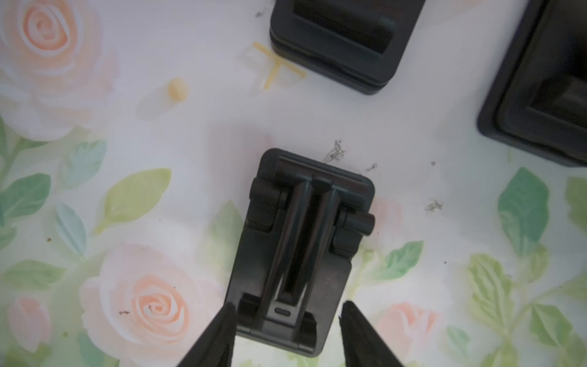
(1) What lateral correction lines the TCP up with the phone stand at pixel 298,254?
Solution: To be in line with the phone stand at pixel 298,254, the fingertips should slide 0.005 metres to the right.
(2) wrist camera vertical offset from the gripper axis to the phone stand at pixel 298,254
Solution: Seen from the wrist camera, the phone stand at pixel 298,254 sits off the gripper axis vertically, at 0.012 metres up.
(3) What depth would a depth sensor at the camera report for the phone stand at pixel 298,254?
Solution: The phone stand at pixel 298,254 lies at roughly 0.108 metres from the camera.
